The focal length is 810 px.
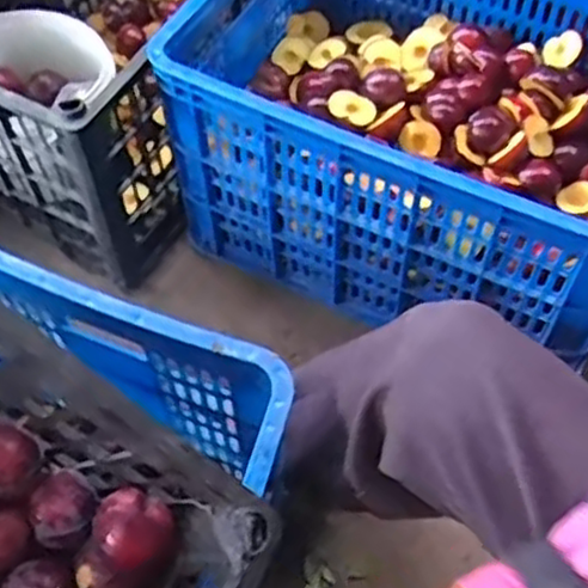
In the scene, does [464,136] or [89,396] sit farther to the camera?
[464,136]

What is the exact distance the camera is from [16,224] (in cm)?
106.5

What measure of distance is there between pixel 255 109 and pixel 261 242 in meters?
0.23

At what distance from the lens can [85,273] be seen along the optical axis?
1.06 meters

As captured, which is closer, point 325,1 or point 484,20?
point 484,20

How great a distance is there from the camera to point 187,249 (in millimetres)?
1047

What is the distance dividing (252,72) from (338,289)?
31.3 centimetres

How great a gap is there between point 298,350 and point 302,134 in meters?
0.29

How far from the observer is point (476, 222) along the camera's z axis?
771 millimetres

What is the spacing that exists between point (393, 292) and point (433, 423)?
0.45 metres

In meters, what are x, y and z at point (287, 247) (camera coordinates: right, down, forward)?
(-0.007, -0.055, 0.970)

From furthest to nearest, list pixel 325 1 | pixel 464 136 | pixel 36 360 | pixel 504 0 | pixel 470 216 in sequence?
pixel 325 1
pixel 504 0
pixel 464 136
pixel 470 216
pixel 36 360

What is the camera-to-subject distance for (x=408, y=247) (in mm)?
849

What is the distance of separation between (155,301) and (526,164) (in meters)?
0.47

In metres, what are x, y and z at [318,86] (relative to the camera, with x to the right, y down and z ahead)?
(0.029, -0.240, 0.941)

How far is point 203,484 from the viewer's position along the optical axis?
495 mm

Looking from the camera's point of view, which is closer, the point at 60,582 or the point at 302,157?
the point at 60,582

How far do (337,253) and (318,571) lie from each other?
34.7 cm

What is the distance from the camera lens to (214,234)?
1032 millimetres

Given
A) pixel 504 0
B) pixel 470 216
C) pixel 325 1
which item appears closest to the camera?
pixel 470 216

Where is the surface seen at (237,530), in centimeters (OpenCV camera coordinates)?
(-3.5, 14.6, 49.8)

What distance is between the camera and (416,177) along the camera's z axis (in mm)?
751

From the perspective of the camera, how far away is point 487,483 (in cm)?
47.6
